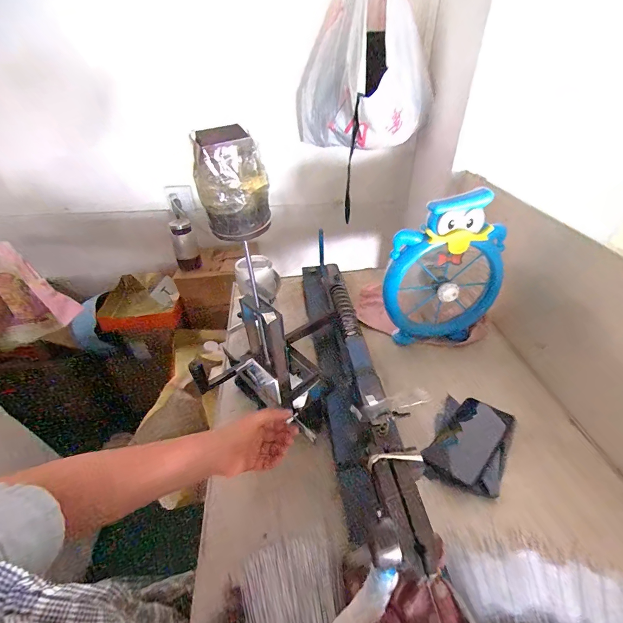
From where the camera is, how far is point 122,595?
0.266 meters

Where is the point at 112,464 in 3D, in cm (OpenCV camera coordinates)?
(-22.6, 17.4, 36.9)

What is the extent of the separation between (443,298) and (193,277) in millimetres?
872

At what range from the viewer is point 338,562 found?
40.1 centimetres

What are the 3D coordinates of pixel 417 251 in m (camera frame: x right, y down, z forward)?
(0.196, -0.111, 0.600)

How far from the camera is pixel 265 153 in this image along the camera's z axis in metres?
0.978

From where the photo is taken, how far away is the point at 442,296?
0.622 m

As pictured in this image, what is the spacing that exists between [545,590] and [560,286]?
0.472 m

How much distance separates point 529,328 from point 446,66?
756 mm

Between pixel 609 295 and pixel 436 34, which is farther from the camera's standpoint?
pixel 436 34

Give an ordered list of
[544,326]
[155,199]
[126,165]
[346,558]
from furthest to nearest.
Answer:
1. [155,199]
2. [126,165]
3. [544,326]
4. [346,558]

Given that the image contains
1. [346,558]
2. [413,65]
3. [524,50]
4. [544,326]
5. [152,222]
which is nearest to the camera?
[346,558]

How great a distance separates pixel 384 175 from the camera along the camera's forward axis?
3.765 feet

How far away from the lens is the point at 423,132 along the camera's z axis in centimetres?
99.9

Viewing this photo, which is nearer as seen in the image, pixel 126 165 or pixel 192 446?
pixel 192 446

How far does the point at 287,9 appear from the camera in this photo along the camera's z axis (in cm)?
68.0

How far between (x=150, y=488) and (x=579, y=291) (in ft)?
2.341

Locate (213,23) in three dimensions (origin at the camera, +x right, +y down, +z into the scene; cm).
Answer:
(-13.9, -40.8, 46.0)

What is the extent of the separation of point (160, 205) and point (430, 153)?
965mm

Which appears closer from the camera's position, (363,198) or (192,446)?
(192,446)

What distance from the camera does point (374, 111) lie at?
0.738 meters

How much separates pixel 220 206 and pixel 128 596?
1.121 feet

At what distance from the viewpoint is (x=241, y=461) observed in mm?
438
